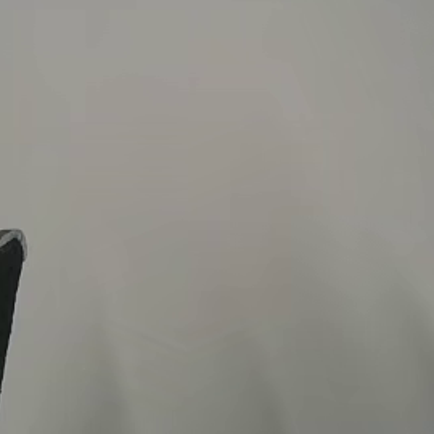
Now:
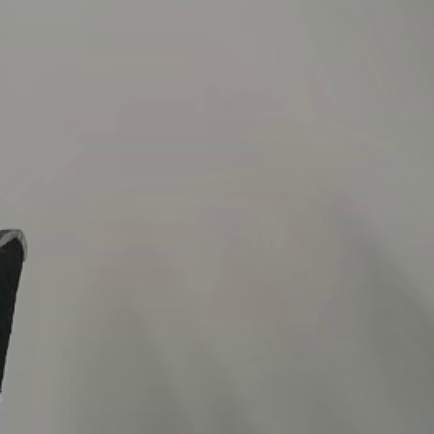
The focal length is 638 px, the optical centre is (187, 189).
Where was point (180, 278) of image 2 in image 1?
[190, 305]
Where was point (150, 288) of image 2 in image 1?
[155, 310]
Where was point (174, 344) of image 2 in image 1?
[171, 377]
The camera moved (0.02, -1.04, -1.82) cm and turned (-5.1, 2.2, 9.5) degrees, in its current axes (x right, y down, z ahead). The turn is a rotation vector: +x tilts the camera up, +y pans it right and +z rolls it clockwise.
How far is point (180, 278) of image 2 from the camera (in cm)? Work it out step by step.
In image 1: (190, 305)
Lens distortion: small
Without the rotation = (190, 305) rotated by (5.1, -2.2, -9.5) degrees = (180, 247)
Shift in y = 247 − 278 = -31 px
Pixels from centre = 247 − 189 = 58 px
Depth = (focal length × move down − pixels from centre × move ahead) ÷ shift = (638 × (-1.04) − 58 × (-1.82)) ÷ (-31) = (-663.52 − (-105.56)) ÷ (-31) = -557.96 ÷ (-31) = 18.0 cm
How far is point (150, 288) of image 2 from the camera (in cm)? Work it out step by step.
In image 1: (155, 310)
Lens distortion: small
Without the rotation = (155, 310) rotated by (5.1, -2.2, -9.5) degrees = (147, 258)
Shift in y = 258 − 288 = -30 px
Pixels from centre = 258 − 189 = 69 px
Depth = (focal length × move down − pixels from centre × move ahead) ÷ shift = (638 × (-1.04) − 69 × (-1.82)) ÷ (-30) = (-663.52 − (-125.58)) ÷ (-30) = -537.94 ÷ (-30) = 17.9 cm
